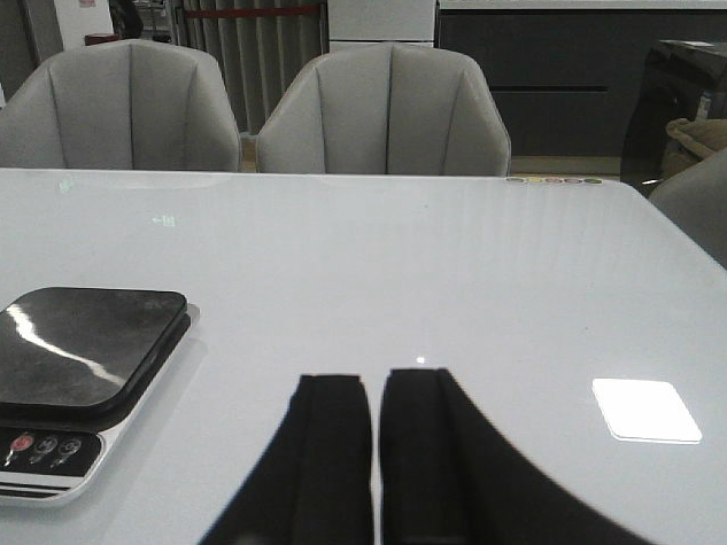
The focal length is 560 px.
What distance separates the scale at 84,365 from the camera, in inches? Tell me briefly.

Roughly 14.8 in.

So how far away from us is point 283,309 in this picture, in inches? Tell me briefly.

Depth: 20.3 in.

Depth of point 156,280 from the viewer, in inches? Answer in a sentence.

It's about 22.3 in away.

Is point 513,405 set back farther from the camera than point 109,95? (Y/N)

N

